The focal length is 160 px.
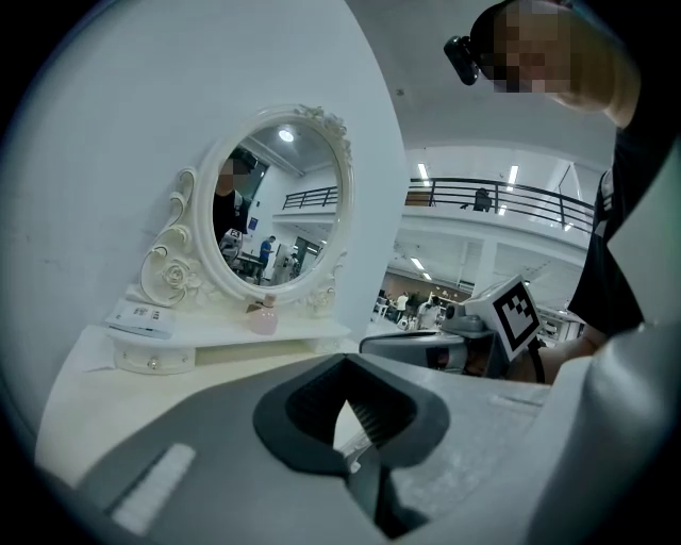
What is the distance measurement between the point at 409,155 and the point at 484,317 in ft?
17.103

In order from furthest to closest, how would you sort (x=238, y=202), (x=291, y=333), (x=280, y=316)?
(x=280, y=316)
(x=291, y=333)
(x=238, y=202)

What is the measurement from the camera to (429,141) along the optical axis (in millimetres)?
3066

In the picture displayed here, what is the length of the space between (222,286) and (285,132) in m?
0.490

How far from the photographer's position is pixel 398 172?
99.9 cm

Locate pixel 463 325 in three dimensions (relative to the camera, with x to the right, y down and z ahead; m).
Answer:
(0.128, 0.055, 0.143)

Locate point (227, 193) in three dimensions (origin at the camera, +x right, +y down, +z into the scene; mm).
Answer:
(-296, -207, 336)

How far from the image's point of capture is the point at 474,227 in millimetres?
2232

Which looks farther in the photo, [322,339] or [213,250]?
[322,339]

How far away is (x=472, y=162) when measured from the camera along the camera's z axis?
2976 millimetres

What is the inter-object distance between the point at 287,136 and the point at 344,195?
0.307m

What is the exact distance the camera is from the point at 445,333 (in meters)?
0.157

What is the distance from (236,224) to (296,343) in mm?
457

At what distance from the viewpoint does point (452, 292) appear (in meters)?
4.558

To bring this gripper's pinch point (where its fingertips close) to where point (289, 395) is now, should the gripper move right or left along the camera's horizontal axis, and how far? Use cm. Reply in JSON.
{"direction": "left", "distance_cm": 2.9}

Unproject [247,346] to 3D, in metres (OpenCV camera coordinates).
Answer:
(-0.293, 0.225, 0.429)

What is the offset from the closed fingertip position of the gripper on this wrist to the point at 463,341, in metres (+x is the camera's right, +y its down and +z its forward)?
(0.103, 0.009, 0.011)

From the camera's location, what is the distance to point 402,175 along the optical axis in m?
1.071

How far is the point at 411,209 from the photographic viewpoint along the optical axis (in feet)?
9.492

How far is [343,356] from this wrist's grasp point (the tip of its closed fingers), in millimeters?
11

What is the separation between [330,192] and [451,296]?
17.695 ft

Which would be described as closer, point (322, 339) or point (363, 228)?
point (322, 339)

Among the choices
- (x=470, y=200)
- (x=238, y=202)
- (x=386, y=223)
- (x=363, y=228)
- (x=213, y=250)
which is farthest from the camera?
(x=470, y=200)

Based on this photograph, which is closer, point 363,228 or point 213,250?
point 213,250

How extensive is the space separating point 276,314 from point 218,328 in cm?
15.4

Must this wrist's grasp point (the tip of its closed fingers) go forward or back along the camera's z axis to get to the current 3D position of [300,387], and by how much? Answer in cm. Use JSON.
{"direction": "back", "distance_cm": 4.9}

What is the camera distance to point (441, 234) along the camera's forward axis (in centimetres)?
271.8
